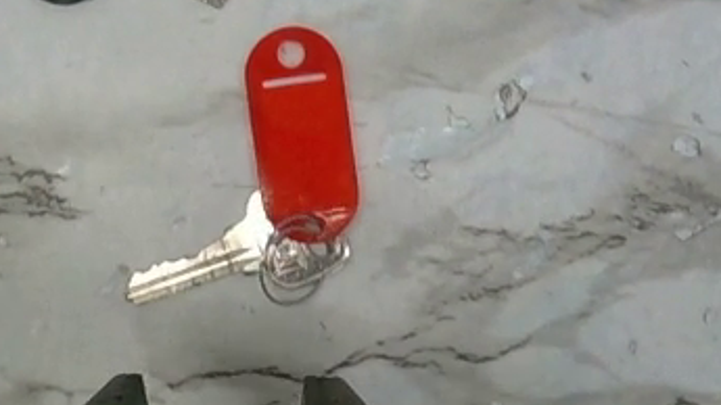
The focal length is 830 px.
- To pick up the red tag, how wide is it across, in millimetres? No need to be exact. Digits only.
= 22
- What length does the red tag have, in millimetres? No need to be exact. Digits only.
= 49
